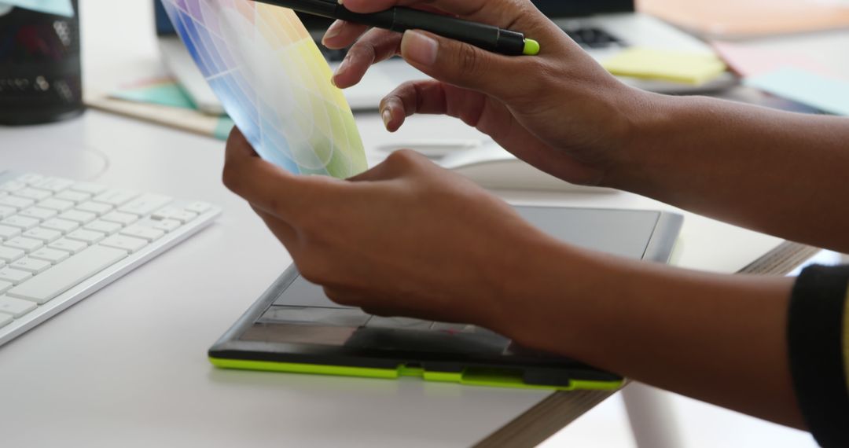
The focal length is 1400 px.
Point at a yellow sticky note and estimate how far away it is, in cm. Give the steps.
Pixel: (666, 65)
Opposite edges: (603, 62), (725, 68)
Span in pixels = sqrt((725 - 603)**2 + (68 - 62)**2) = 122 px
Actual span ~ 9.3 cm
Distance from the camera = focal length * actual span / span in pixels = 1400 * 9.3 / 122 = 106.7 cm
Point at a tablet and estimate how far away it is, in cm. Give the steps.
Pixel: (430, 343)
Opposite edges: (212, 363), (667, 258)
Span in pixels = sqrt((667 - 212)**2 + (363 - 258)**2) = 467 px
Actual span ~ 20.5 cm
Distance from the camera = focal length * actual span / span in pixels = 1400 * 20.5 / 467 = 61.5 cm
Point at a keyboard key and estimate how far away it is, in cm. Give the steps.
Pixel: (67, 274)
Opposite edges: (7, 295), (124, 251)
Span in pixels = sqrt((124 - 7)**2 + (295 - 251)**2) = 125 px
Actual span ~ 6.1 cm
Distance from the camera = focal length * actual span / span in pixels = 1400 * 6.1 / 125 = 68.3 cm
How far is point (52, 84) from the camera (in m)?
0.984
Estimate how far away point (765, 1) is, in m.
1.397
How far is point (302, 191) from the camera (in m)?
0.595
